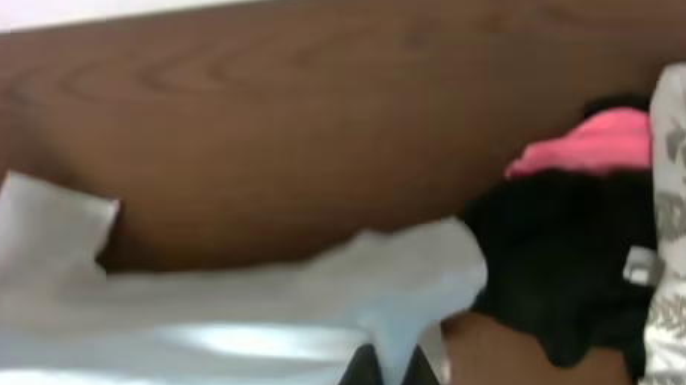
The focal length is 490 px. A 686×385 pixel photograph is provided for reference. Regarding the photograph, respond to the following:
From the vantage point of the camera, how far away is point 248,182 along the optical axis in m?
0.54

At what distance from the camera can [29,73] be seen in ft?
2.27

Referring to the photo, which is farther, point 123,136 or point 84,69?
point 84,69

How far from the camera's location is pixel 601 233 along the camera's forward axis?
0.37 metres

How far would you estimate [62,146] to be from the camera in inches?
24.64

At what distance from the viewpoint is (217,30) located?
0.64m

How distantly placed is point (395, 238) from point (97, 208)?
0.34m

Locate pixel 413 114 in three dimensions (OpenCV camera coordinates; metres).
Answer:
(0.078, -0.085, 0.527)

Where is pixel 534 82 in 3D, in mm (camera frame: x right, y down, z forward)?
(206, -118, 506)

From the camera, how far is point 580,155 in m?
0.41

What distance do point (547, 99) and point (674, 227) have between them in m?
0.20

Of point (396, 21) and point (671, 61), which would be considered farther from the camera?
point (396, 21)

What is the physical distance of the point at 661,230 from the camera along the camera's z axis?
34.7 centimetres

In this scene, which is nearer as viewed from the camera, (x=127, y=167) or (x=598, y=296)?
(x=598, y=296)

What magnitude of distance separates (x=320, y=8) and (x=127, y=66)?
0.853 feet

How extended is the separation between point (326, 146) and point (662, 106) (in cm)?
32.6

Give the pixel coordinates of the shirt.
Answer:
(186, 355)

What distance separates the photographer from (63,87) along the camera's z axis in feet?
2.18
